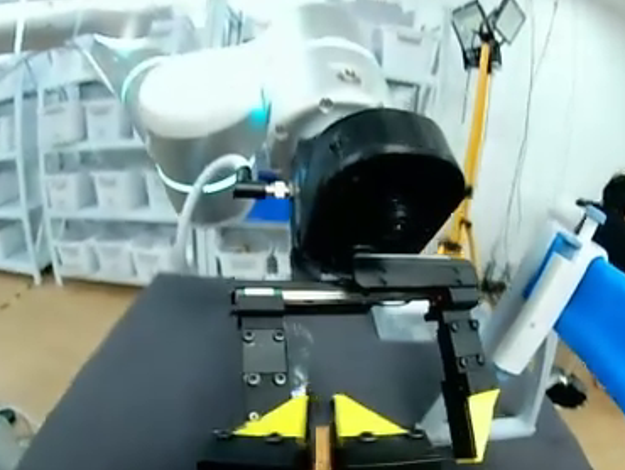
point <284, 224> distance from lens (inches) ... 73
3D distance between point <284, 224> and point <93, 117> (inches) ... 52
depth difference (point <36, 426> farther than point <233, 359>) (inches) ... 19
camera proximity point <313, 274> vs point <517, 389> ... point <313, 274>
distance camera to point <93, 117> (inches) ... 68
